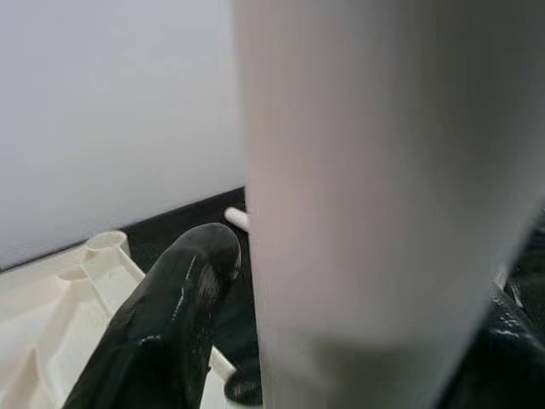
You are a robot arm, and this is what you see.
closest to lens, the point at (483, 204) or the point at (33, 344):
the point at (483, 204)
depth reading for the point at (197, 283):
6.8 centimeters
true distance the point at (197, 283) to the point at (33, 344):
35.8 centimeters
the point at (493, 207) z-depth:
8.3 centimeters
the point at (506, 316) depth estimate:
6.3 centimeters
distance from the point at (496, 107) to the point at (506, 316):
3.7 centimeters
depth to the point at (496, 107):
5.6 centimeters
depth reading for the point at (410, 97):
7.5 centimeters
